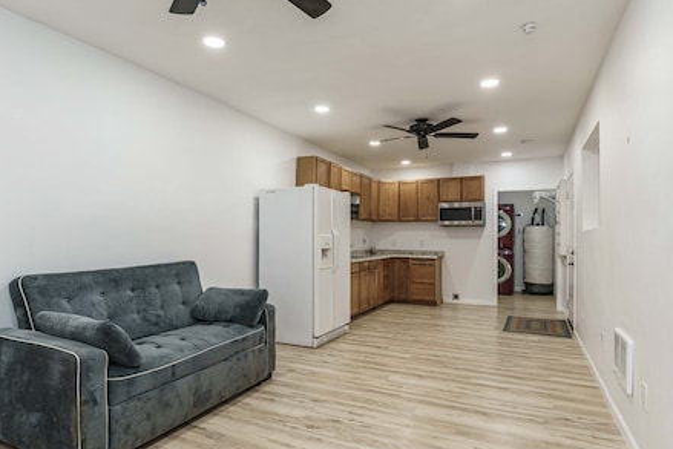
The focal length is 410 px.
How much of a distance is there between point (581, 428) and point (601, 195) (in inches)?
70.4

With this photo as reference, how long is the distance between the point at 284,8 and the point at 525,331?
15.4ft

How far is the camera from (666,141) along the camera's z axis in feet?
6.11

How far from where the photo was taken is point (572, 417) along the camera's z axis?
2769 millimetres

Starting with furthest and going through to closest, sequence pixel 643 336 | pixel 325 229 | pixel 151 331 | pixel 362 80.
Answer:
pixel 325 229
pixel 362 80
pixel 151 331
pixel 643 336

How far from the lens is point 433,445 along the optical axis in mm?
2397

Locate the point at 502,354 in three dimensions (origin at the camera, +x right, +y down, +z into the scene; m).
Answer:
(1.72, 1.37, 4.28)

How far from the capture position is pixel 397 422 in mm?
2704

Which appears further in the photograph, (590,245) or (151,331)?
(590,245)

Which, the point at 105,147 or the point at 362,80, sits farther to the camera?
the point at 362,80

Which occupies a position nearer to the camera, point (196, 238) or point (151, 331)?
point (151, 331)

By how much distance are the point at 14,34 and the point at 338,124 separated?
3374mm

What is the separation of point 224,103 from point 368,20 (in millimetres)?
2200

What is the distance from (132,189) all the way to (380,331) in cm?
341

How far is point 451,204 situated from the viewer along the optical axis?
762 centimetres

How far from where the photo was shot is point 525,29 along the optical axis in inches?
117

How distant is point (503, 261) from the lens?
8967mm

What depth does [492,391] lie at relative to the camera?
3.25 metres

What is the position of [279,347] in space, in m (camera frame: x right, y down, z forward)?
(-0.64, 1.38, 4.56)

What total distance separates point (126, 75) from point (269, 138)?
6.81ft

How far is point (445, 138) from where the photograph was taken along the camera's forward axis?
19.5 ft

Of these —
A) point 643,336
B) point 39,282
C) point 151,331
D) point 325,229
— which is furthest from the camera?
point 325,229

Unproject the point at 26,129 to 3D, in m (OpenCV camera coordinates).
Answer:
(-2.03, -0.62, 2.72)
